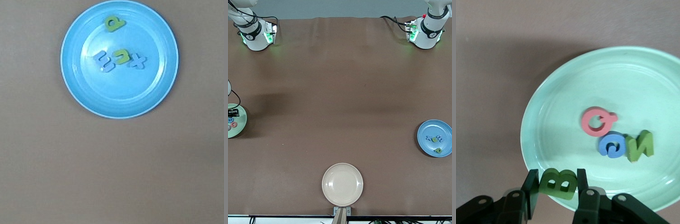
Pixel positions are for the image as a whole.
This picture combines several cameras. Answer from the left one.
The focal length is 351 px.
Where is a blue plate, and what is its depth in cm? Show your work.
Location: (91, 86)
Endpoints: (60, 59), (179, 59)
Size in pixels = 179 - 60 = 119 px
Actual size ≈ 20.0 cm
Distance = focal length × actual size / size in pixels = 351 × 20.0 / 119 = 59.0 cm
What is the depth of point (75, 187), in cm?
65.5
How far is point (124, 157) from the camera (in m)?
0.640
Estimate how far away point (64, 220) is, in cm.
66.6
